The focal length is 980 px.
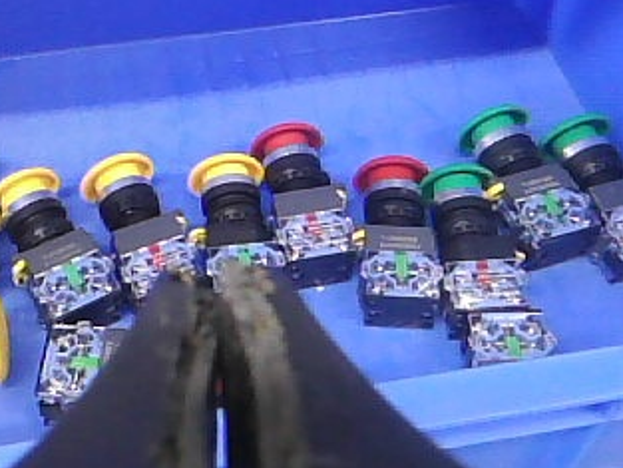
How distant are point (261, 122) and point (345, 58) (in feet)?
0.23

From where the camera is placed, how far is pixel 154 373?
89mm

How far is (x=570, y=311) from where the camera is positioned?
0.48 metres

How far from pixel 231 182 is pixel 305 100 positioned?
0.10 m

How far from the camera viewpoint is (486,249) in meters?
0.46

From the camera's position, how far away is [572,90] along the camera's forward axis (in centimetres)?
56.1

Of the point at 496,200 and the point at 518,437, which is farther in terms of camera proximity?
the point at 496,200

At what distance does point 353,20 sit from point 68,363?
279 mm

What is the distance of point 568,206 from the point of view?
1.571 feet

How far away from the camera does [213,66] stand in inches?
21.59

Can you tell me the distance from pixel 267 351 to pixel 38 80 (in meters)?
0.47

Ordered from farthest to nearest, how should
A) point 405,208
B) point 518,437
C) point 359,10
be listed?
point 359,10
point 405,208
point 518,437

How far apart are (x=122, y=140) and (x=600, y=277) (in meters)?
0.25

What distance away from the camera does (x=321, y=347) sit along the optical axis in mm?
95

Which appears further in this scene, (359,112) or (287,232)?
(359,112)

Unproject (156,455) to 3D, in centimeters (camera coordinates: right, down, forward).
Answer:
(-1.2, 1.6, 7.6)

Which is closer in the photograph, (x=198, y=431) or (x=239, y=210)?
(x=198, y=431)

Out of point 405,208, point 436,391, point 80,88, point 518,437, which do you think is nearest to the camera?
point 436,391

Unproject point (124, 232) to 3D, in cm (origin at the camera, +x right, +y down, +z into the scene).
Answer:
(-8.5, 0.0, 44.5)

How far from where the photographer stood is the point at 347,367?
0.09 metres

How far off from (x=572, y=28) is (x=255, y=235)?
226 millimetres

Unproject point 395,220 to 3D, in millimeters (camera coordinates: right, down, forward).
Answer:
(39, -7, 470)

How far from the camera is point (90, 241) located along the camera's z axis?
435mm
